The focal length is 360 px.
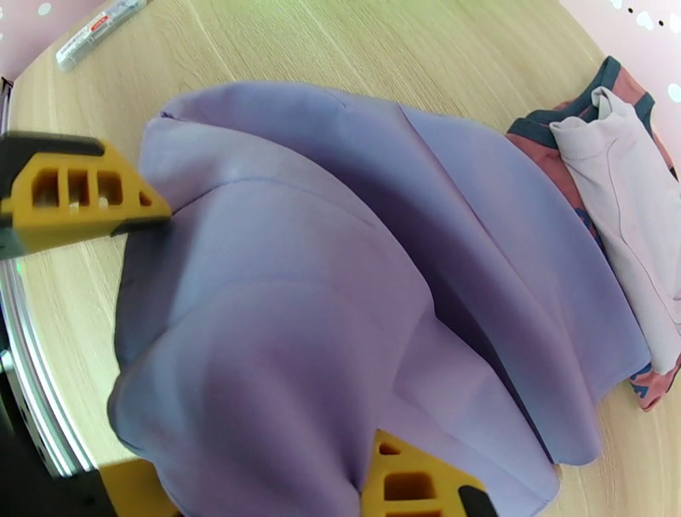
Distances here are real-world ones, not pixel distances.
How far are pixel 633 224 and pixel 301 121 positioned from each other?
0.881ft

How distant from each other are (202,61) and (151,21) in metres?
0.112

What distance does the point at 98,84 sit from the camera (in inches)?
9.67

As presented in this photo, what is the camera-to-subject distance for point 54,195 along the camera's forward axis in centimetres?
7.0

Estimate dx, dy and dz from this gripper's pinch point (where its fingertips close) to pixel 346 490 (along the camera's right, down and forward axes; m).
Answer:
(-0.003, -0.005, -0.029)

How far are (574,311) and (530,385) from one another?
0.224 feet

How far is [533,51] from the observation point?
278 mm

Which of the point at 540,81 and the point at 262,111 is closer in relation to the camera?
the point at 262,111

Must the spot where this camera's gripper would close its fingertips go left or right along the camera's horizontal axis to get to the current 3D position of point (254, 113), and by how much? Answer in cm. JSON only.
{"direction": "left", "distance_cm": 5.7}

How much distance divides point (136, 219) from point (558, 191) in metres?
0.252

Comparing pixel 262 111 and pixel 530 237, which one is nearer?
pixel 262 111

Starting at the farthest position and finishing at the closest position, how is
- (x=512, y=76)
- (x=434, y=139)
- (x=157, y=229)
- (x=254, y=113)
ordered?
(x=512, y=76), (x=434, y=139), (x=254, y=113), (x=157, y=229)

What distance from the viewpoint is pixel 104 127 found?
24.2cm

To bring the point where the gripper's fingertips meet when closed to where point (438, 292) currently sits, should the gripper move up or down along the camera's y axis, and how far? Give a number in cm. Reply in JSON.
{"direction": "up", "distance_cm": 3.5}

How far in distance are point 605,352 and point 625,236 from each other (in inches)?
3.72

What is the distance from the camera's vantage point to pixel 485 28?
277mm

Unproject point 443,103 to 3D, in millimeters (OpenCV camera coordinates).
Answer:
(76, -134, 262)

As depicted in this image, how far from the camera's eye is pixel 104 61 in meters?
0.249

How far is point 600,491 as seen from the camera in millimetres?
236

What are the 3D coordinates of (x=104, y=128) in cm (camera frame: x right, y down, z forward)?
(-22.2, -12.5, 24.1)

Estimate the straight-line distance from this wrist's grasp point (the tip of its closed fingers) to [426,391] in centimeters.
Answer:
10.7

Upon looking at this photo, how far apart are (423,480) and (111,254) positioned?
268mm

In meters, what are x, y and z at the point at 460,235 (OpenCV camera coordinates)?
(0.061, -0.018, 0.194)

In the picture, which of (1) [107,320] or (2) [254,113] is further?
(1) [107,320]

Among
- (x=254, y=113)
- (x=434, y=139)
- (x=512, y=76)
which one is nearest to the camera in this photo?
(x=254, y=113)

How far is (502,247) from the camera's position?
213 mm

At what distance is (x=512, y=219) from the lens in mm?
218
